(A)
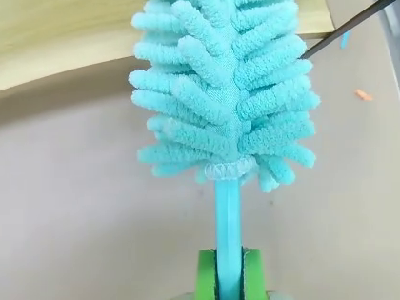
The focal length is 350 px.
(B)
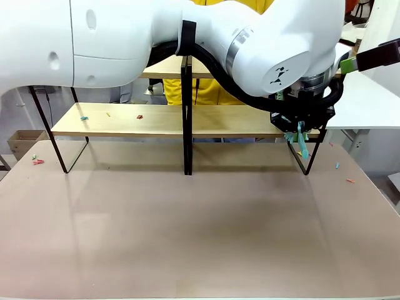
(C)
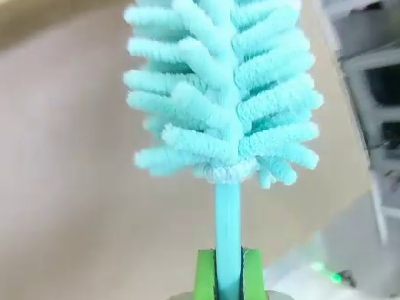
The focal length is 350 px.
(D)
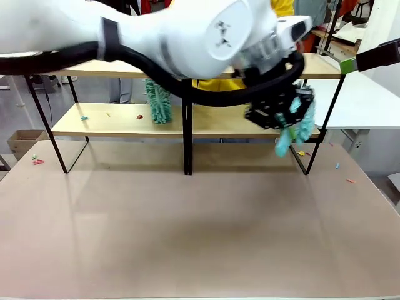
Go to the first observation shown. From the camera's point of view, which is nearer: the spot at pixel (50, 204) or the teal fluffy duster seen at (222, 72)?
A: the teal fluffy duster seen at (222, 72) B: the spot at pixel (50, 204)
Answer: A: the teal fluffy duster seen at (222, 72)
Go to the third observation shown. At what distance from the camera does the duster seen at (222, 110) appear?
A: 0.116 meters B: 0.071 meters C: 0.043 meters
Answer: A: 0.116 meters
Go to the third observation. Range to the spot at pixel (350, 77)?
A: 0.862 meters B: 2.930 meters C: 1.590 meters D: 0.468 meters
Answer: C: 1.590 meters
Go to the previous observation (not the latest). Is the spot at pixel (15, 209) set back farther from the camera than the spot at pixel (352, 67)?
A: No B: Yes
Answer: A: No
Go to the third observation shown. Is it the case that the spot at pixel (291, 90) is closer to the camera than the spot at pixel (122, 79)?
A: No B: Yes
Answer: B: Yes
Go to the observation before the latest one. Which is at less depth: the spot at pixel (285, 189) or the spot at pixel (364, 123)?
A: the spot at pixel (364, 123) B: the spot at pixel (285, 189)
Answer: B: the spot at pixel (285, 189)
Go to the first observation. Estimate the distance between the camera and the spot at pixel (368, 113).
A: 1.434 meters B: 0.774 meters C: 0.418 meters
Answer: C: 0.418 meters
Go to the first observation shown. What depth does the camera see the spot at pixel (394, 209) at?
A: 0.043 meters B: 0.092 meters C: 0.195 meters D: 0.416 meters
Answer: D: 0.416 meters
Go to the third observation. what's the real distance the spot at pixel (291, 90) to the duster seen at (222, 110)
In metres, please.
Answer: 0.026 meters
